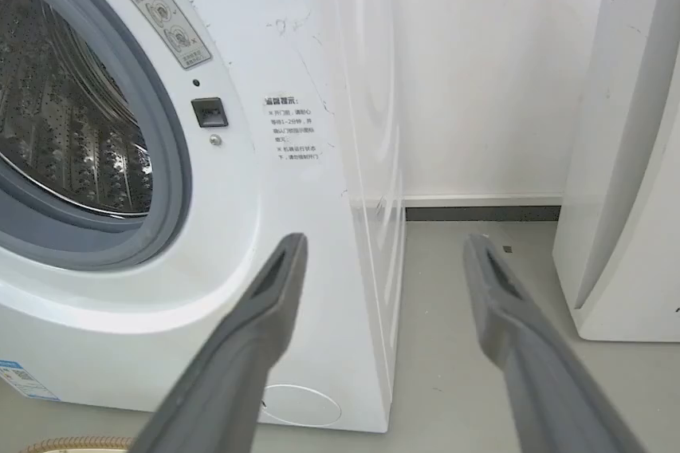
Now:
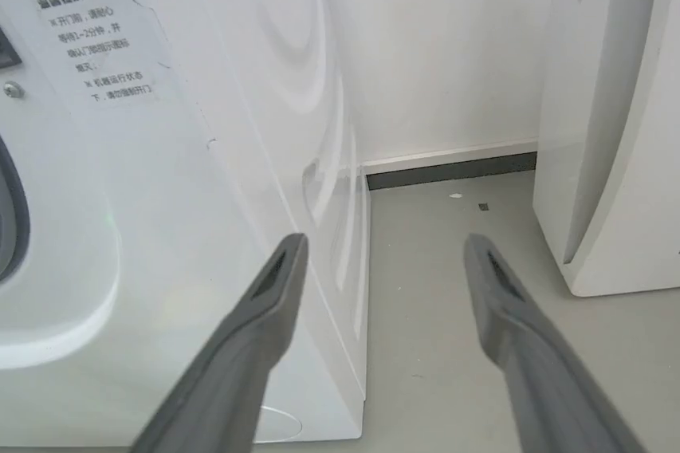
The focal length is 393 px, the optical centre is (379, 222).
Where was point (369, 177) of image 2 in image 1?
[408, 209]
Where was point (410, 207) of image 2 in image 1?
[441, 241]
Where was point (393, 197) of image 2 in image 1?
[426, 229]
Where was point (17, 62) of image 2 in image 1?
[225, 125]
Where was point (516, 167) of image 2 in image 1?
[541, 216]
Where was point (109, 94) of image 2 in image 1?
[290, 156]
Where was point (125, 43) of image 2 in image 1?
[311, 130]
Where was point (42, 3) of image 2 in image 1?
[268, 101]
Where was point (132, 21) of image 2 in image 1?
[320, 119]
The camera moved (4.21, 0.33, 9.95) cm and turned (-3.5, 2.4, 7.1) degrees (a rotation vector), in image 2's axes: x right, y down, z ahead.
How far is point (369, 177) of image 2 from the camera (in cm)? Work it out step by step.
Match in image 1: (408, 209)
Lens distortion: small
Corrected for the turn = (408, 209) rotated by (3.5, -2.4, -7.1) degrees = (388, 183)
Disparity in x = 388 − 369 = 19 px
Pixels from centre = 388 − 379 = 9 px
Depth = (focal length × move right − pixels from centre × move ahead) ÷ disparity = (393 × 4.21 − 9 × 9.95) ÷ 19 = (1654.53 − 89.55) ÷ 19 = 1564.98 ÷ 19 = 82.4 cm
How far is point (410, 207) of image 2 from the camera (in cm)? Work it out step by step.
Match in image 1: (441, 241)
Lens distortion: small
Corrected for the turn = (441, 241) rotated by (3.5, -2.4, -7.1) degrees = (425, 210)
Disparity in x = 425 − 410 = 15 px
Pixels from centre = 425 − 379 = 46 px
Depth = (focal length × move right − pixels from centre × move ahead) ÷ disparity = (393 × 4.21 − 46 × 9.95) ÷ 15 = (1654.53 − 457.7) ÷ 15 = 1196.83 ÷ 15 = 79.8 cm
